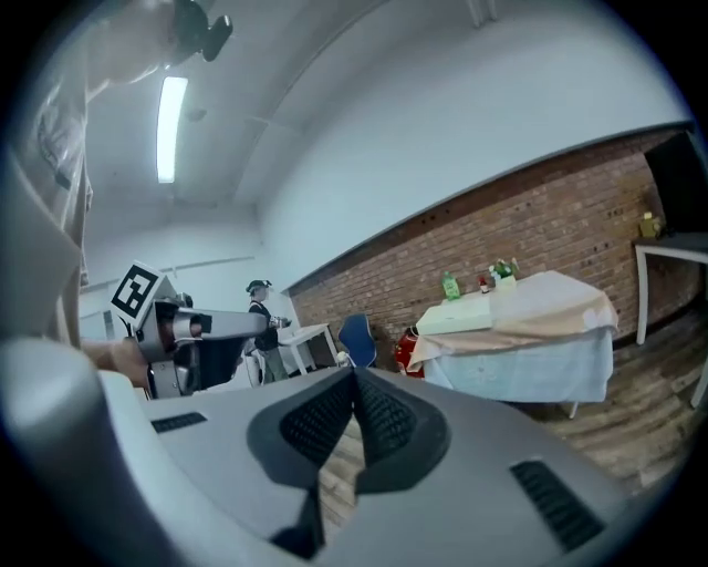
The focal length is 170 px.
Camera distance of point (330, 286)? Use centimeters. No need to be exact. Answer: around 199 cm
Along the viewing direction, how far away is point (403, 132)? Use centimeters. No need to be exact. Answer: around 100 cm
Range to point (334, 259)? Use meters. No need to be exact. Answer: around 1.73 m
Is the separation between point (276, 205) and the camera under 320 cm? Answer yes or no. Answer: yes
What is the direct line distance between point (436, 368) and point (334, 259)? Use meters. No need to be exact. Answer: around 1.36 m
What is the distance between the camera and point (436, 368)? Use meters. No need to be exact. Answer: around 0.70 m
